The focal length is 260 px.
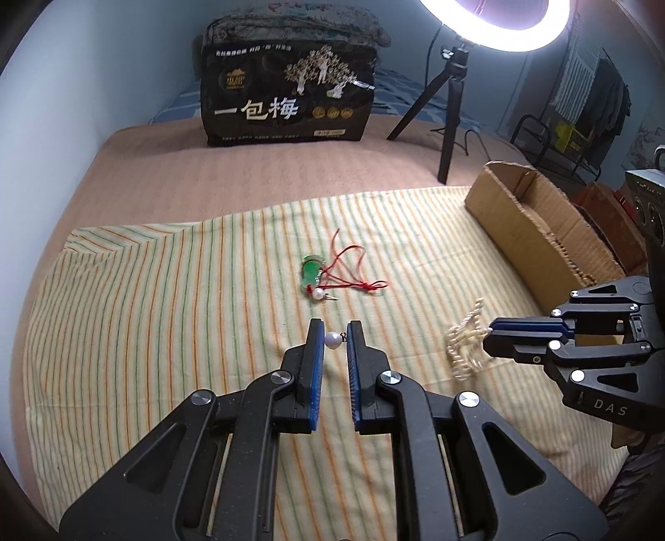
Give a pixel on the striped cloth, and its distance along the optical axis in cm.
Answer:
(166,312), 14.9 cm

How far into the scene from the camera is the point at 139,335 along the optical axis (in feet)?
0.439

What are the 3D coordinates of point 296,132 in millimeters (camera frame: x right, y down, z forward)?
(-49, -177, 316)

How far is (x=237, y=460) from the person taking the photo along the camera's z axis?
0.143 feet

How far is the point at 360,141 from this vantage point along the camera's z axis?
1.172ft

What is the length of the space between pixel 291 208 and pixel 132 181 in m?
0.220

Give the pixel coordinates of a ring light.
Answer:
(492, 29)

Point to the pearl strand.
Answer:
[464, 345]

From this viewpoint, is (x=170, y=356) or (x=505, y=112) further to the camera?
(x=505, y=112)

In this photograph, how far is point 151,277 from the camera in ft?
0.533

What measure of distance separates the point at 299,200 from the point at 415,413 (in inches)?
8.61

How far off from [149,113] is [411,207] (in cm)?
62.1

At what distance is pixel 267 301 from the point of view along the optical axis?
170mm

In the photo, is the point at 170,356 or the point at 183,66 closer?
the point at 170,356

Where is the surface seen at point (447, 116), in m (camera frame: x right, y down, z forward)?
(0.155, -0.199, 0.283)

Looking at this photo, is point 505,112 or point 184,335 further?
point 505,112

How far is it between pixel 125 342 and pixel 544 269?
35.4cm

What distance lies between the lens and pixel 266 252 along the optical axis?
0.646 ft

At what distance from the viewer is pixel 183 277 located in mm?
169

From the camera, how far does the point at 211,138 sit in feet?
0.969
